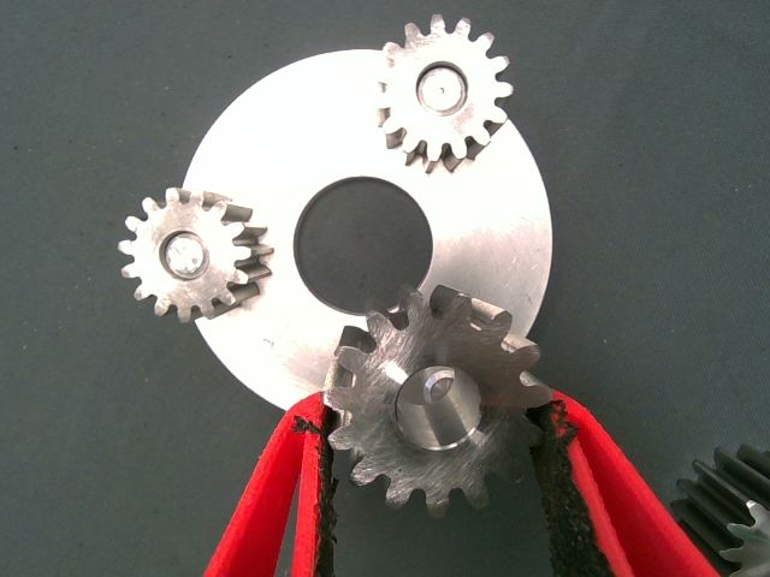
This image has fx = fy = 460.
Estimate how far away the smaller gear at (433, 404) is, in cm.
8.4
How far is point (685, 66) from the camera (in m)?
0.167
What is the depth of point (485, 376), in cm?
8.2
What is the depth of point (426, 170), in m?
0.159
